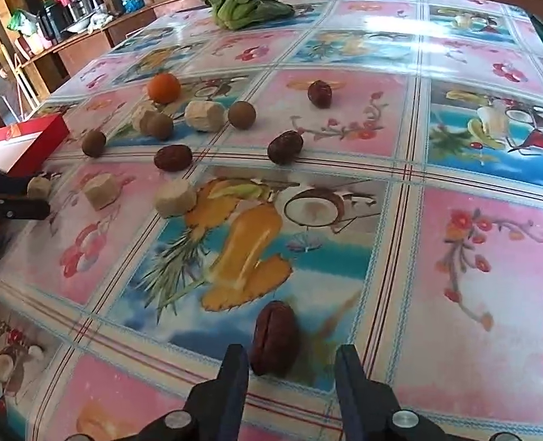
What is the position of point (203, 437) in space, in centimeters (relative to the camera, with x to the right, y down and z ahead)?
(-1.7, 5.0, 6.8)

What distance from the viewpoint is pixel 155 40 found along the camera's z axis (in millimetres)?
578

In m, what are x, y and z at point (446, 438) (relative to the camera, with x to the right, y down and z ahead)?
(0.040, 0.049, 0.060)

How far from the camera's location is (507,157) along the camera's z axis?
7.47 inches

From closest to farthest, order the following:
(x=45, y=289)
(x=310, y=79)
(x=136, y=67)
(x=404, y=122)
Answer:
1. (x=45, y=289)
2. (x=404, y=122)
3. (x=310, y=79)
4. (x=136, y=67)

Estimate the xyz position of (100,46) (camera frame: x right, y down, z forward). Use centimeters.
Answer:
(-81.9, -85.7, 137.0)

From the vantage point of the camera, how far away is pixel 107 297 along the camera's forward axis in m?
0.18

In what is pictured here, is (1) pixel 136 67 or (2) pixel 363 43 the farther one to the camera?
(1) pixel 136 67

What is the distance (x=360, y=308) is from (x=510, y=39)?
1.500 feet

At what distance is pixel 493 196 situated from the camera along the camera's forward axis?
17.0 centimetres

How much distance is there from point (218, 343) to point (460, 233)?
0.13m

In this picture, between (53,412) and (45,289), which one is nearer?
(53,412)

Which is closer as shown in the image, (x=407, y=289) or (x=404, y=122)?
(x=407, y=289)

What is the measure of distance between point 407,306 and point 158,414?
11.7 centimetres

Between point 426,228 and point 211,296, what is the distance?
11.3 cm

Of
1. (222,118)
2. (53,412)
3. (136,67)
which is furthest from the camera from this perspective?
(136,67)

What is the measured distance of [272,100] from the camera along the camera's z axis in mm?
287

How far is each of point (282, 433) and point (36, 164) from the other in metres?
0.38

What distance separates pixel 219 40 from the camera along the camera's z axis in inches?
18.27

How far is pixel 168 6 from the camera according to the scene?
131.4 centimetres

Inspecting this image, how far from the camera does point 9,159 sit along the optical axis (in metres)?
0.37

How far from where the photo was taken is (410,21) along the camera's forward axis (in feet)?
1.33

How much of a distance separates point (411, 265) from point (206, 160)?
0.522 ft
